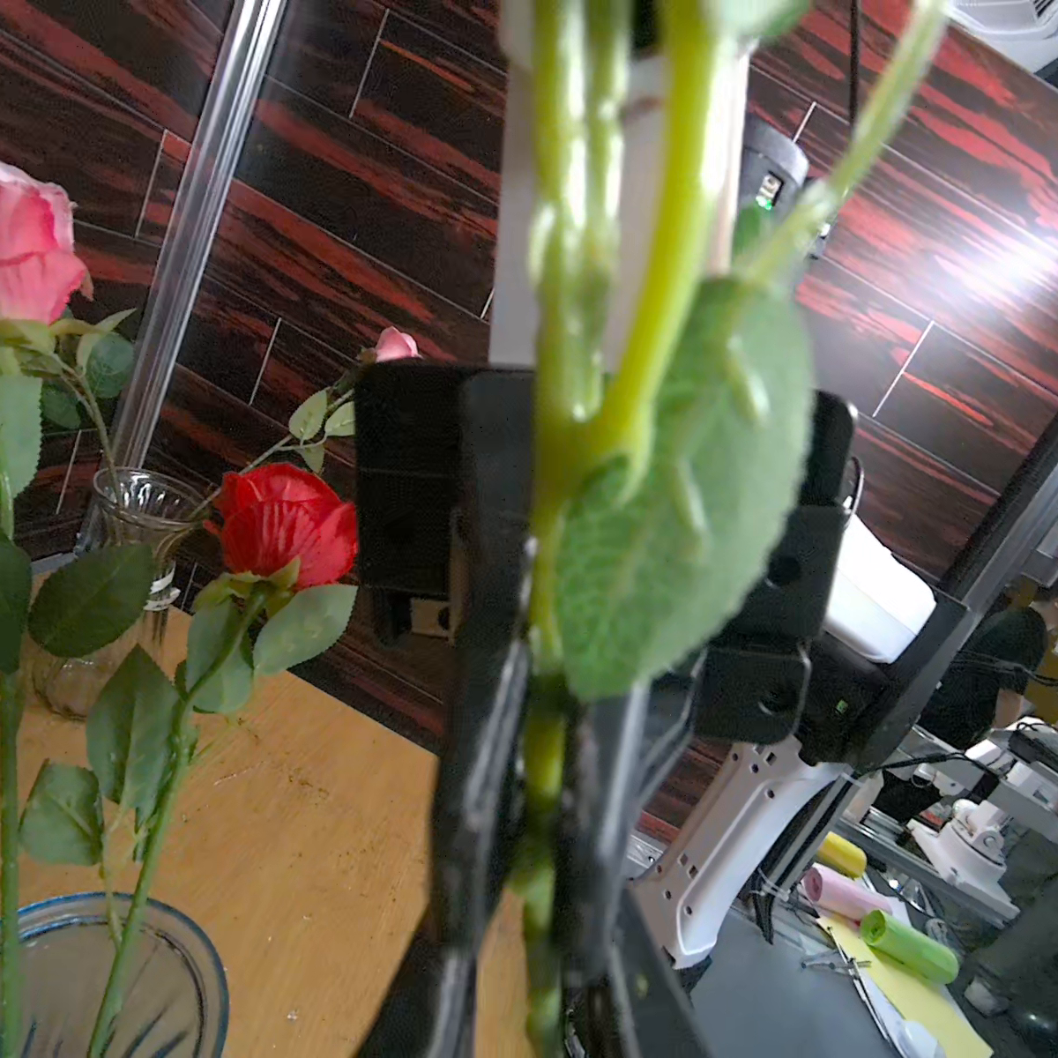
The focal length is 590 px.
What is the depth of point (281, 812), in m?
0.580
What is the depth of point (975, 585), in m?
0.678
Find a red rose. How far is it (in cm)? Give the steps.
Pixel: (284, 512)
Edges: (276, 571), (300, 469)
Size in pixels = √((300 - 276)² + (571 - 469)²) = 105 px
Physical size ≈ 5.0 cm
Depth = focal length × physical size / size in pixels = 590 × 5.0 / 105 = 28.1 cm
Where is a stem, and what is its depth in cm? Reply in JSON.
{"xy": [8, 938], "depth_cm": 21.1}
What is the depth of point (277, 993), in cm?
44.3
